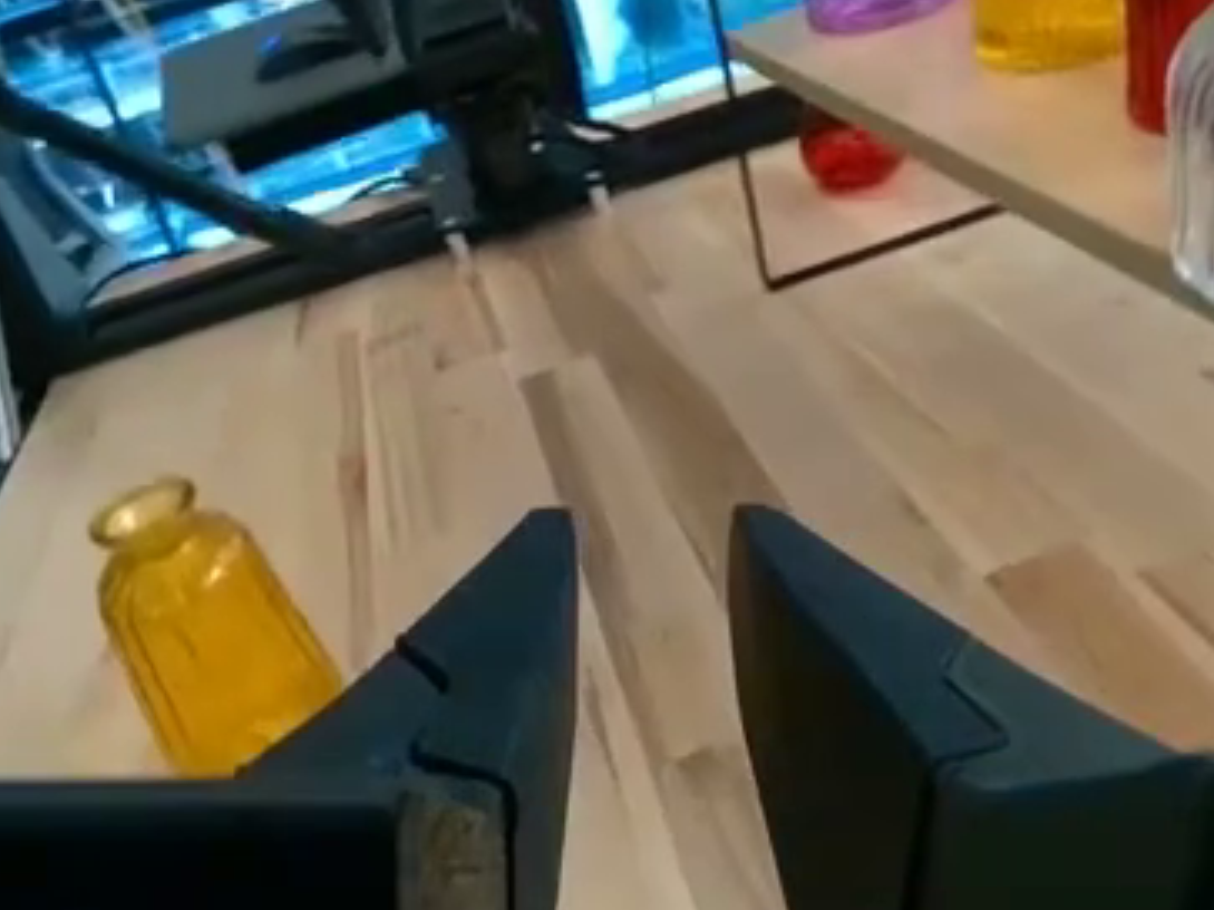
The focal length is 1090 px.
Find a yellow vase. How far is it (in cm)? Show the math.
Location: (229, 664)
Edges: (125, 667), (272, 574)
Apparent span = sqrt((272 - 125)^2 + (667 - 574)^2) = 174 px
True span ≈ 5.6 cm
Depth = focal length * true span / apparent span = 1090 * 5.6 / 174 = 35.1 cm
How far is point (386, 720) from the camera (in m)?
0.065
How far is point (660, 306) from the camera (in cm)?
63.0
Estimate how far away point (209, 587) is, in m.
0.357
